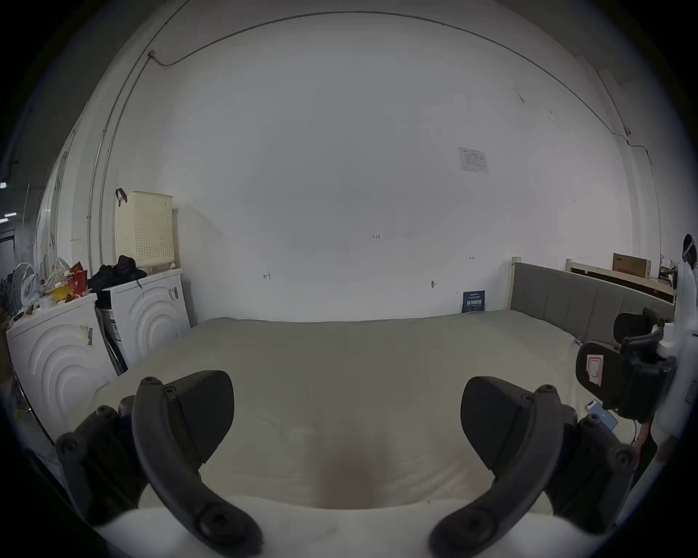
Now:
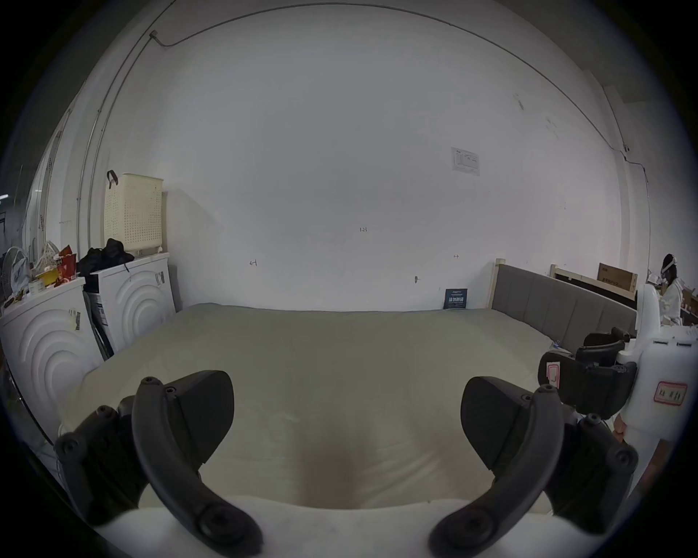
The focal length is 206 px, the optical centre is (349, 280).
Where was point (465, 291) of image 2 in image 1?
[482, 293]
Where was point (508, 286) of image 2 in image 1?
[526, 284]
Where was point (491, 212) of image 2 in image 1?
[503, 210]
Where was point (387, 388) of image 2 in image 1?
[407, 397]
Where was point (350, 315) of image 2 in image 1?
[367, 324]
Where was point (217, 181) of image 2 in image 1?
[226, 196]
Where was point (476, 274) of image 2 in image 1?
[492, 275]
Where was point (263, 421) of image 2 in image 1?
[279, 435]
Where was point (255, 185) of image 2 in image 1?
[264, 198]
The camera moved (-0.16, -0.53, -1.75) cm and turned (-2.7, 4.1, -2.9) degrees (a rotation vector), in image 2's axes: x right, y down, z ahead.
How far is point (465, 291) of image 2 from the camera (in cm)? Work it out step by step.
Match in image 1: (482, 293)
Lens distortion: too large to triangulate
Depth by eye ≈ 124.2 cm
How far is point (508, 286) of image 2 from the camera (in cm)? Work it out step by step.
Match in image 1: (526, 284)
Lens distortion: too large to triangulate
Depth by eye ≈ 101.9 cm
